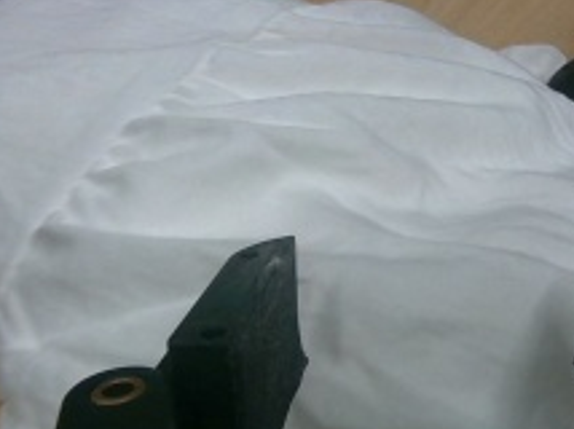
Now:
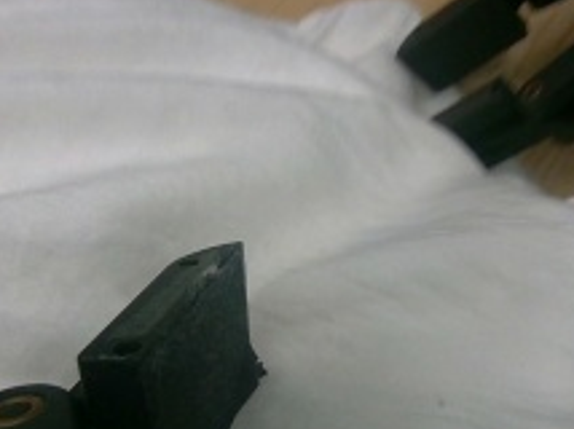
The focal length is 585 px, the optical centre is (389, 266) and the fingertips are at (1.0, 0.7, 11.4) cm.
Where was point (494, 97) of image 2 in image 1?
out of view
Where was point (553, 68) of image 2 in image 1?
out of view
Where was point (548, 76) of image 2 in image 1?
out of view
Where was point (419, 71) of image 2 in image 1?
[571, 93]
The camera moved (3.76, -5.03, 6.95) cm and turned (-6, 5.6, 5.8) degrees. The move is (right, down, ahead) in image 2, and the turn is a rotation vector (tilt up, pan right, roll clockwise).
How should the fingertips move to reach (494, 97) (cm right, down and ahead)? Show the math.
Match in image 1: out of view, so can't triangulate
Depth by eye ≈ 16.6 cm
Right of the camera = (x - centre x) · depth / focal length = (494 - 389) · 16.6 / 585 = 3.0 cm
Down from the camera = (y - centre y) · depth / focal length = (97 - 266) · 16.6 / 585 = -4.8 cm
Offset = (right, down, depth) - fingertips = (3.0, -4.8, 16.6) - (1.0, 0.7, 11.4) = (2.0, -5.5, 5.2) cm
Between the fingers? no
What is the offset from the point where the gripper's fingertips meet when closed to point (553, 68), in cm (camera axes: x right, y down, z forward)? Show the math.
Match in image 1: out of view, so can't triangulate
Depth by eye ≈ 15.4 cm
Right of the camera = (x - centre x) · depth / focal length = (553 - 389) · 15.4 / 585 = 4.3 cm
Down from the camera = (y - centre y) · depth / focal length = (68 - 266) · 15.4 / 585 = -5.2 cm
Offset = (right, down, depth) - fingertips = (4.3, -5.2, 15.4) - (1.0, 0.7, 11.4) = (3.3, -5.9, 4.0) cm
Between the fingers? no
